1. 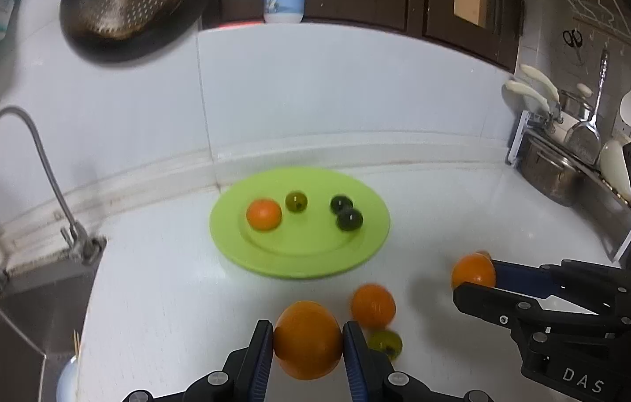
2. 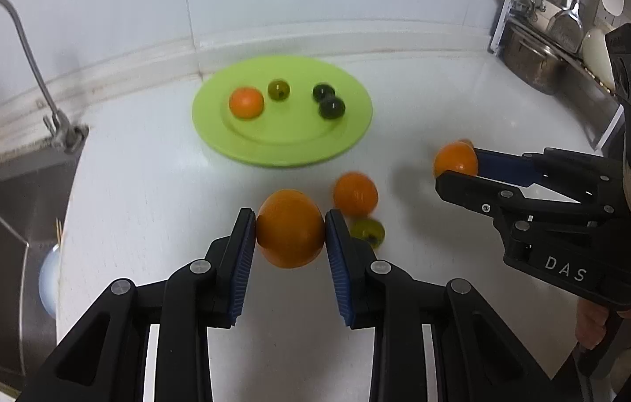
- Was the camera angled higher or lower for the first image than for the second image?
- Higher.
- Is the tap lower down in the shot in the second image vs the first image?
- No.
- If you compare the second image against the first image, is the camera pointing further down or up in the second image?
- Down.
